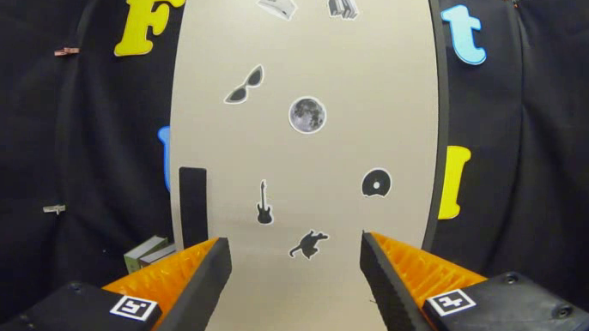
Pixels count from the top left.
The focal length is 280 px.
Guess how far the spot at pixel (160, 57) is from the lens. Answer in meters. Tell me briefly.
Approximately 0.791 m.

What is the depth value of the spot at pixel (75, 117)? Answer in meters. Tell me briefly.
It's about 0.828 m away.

Determine the additional camera distance of the spot at pixel (476, 247) over the spot at pixel (109, 19). Answer in meters. Tell me briefly.
The gap is 0.157 m.

Measure the straight-line distance from the spot at pixel (109, 19) to the spot at pixel (476, 247). Answer in meters. Tell me briefly.
1.800 m

the camera and the spot at pixel (112, 159) more than 2 m apart? Answer yes or no.
no

